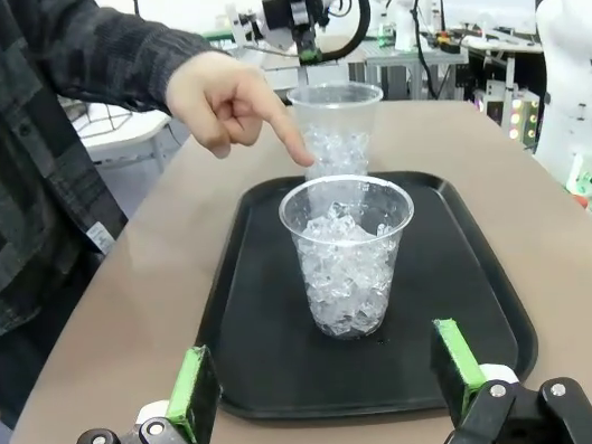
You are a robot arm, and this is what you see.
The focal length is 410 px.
Question: How much distance separates the camera from the point at column 487, row 98?
Answer: 2.257 m

Question: Say the depth of the point at column 435, row 197.
Answer: 0.479 m

Question: depth from camera for the point at column 437, row 272
Answer: 0.365 m

Question: Which is nearest the camera out of the point at column 335, row 94 and the point at column 464, row 144?
Answer: The point at column 335, row 94

Question: Of the point at column 208, row 229 and the point at column 415, row 264, which lies nearer to the camera?
Answer: The point at column 415, row 264

Question: From the point at column 335, row 94, how far is the point at column 208, row 229?
Answer: 0.211 m

